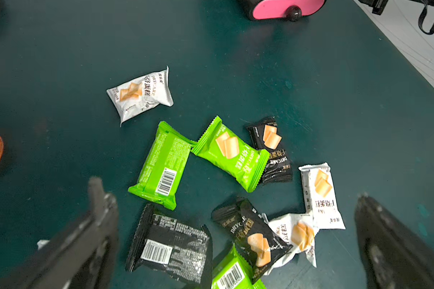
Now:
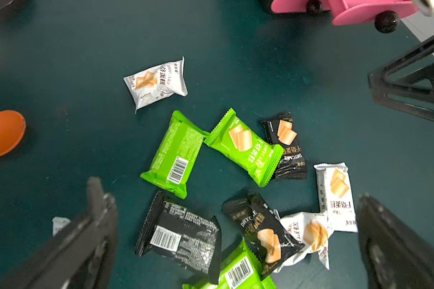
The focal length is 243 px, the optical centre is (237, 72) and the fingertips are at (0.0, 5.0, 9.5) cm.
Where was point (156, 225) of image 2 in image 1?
[147, 239]
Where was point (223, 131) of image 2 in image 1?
[210, 140]
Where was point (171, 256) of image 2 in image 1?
[163, 268]
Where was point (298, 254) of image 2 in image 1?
[286, 255]
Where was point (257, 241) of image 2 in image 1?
[247, 246]
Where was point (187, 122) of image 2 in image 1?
[174, 132]
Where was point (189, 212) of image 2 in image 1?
[179, 223]
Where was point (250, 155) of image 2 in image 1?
[237, 162]
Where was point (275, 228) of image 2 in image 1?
[264, 232]
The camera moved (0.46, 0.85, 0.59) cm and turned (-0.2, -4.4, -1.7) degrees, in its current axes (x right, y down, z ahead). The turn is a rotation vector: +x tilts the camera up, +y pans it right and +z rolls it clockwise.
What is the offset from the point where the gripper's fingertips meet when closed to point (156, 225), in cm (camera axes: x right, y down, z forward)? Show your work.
In image 1: (147, 239)
Lens distortion: small
Without the rotation = (147, 239) rotated by (0.2, 4.4, 1.7) degrees = (163, 231)
Disparity in x = 163 - 156 = 7 px, too small to triangulate
Estimated depth: about 23.4 cm
Right of the camera: about -7.8 cm
Down from the camera: about 13.9 cm
From the fingertips = (right, down, depth) - fingertips = (-7.8, 13.9, 23.4) - (0.0, 5.0, 9.5) = (-7.8, 8.9, 13.9) cm
Between the fingers? no
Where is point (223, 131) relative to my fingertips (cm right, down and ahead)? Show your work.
In image 1: (210, 140)
Lens distortion: small
Without the rotation = (210, 140) rotated by (0.2, 4.4, 1.7) degrees = (227, 138)
Disparity in y = 138 - 131 = 7 px, too small to triangulate
Estimated depth: about 30.2 cm
Right of the camera: about -1.8 cm
Down from the camera: about 7.0 cm
From the fingertips = (right, down, depth) - fingertips = (-1.8, 7.0, 30.2) - (0.0, 5.0, 9.5) = (-1.8, 2.0, 20.7) cm
Between the fingers? no
